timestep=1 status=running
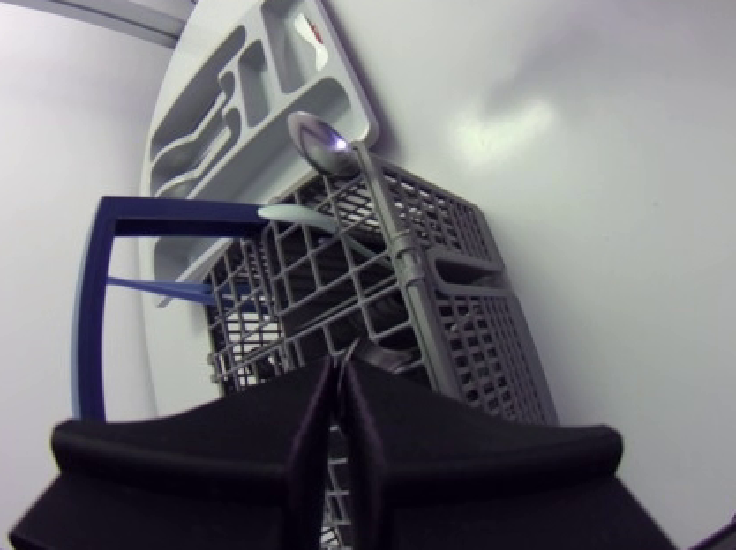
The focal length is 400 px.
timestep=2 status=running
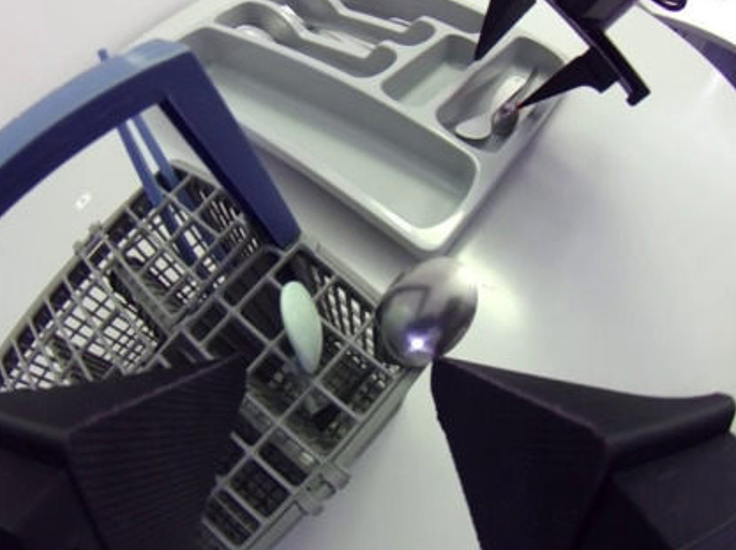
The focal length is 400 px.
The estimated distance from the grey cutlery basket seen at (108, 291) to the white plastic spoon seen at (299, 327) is 9.4 cm.
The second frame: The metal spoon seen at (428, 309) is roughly 3.3 cm across.
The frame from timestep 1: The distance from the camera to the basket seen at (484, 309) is 18.0 cm.
